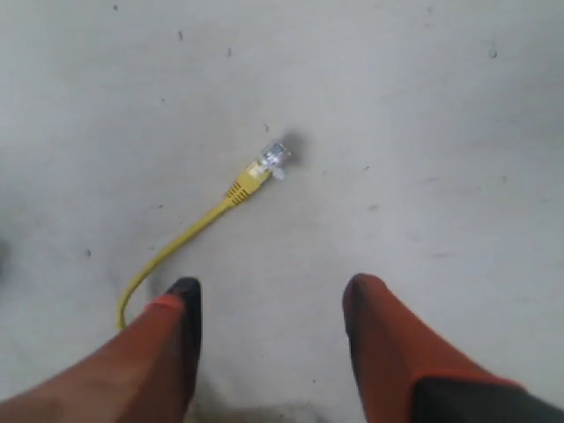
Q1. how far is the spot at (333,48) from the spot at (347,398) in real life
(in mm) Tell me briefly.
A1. Roughly 194 mm.

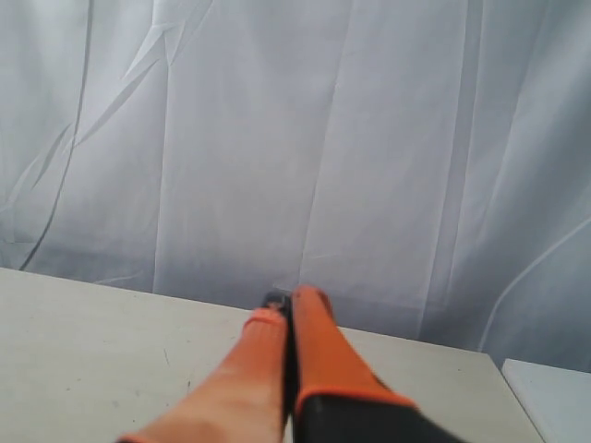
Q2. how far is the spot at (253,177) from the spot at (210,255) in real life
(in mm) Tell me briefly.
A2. Roughly 157 mm.

